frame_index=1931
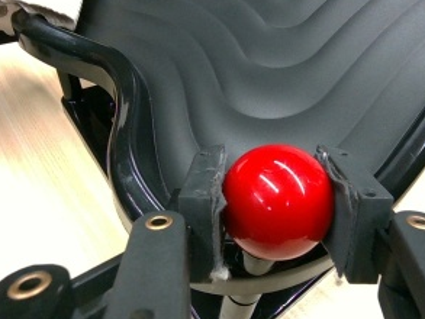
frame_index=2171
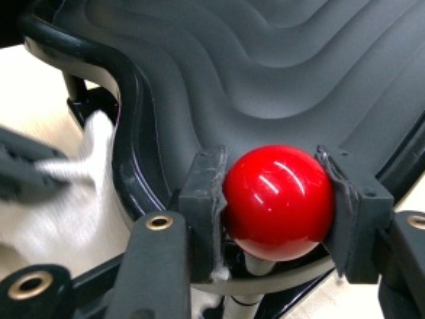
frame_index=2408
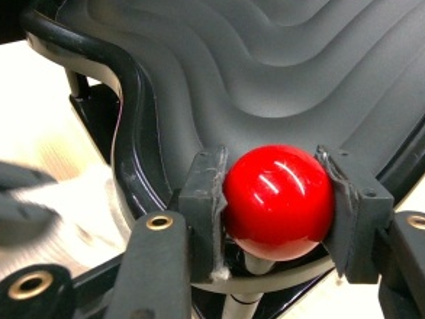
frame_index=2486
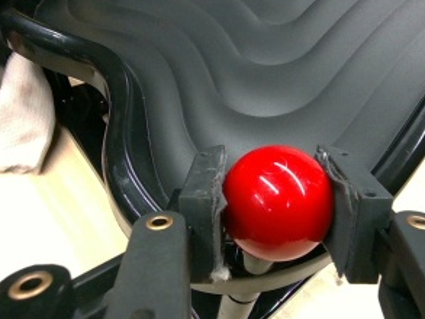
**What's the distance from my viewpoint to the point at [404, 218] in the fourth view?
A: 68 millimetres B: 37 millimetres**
A

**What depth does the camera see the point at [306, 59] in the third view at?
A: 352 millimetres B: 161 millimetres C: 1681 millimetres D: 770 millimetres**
B

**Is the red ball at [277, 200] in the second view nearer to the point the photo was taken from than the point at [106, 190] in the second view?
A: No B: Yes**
B

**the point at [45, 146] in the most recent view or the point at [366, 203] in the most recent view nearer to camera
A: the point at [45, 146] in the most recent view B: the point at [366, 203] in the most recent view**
B

